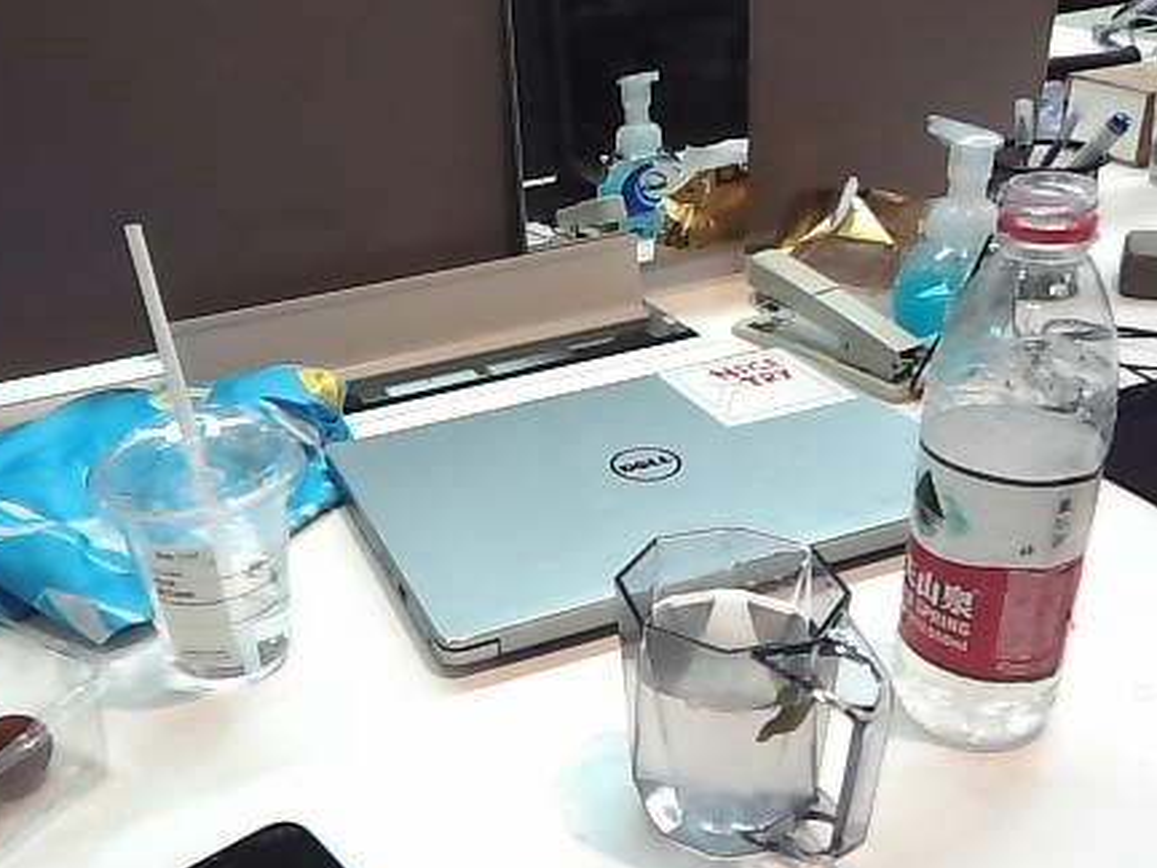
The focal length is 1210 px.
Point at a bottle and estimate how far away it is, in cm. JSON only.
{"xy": [1011, 494], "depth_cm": 44.2}
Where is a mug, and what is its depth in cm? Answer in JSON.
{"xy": [740, 692], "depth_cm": 41.0}
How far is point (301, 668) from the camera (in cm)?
58.0
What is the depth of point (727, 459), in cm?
68.8
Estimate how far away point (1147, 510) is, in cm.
64.7
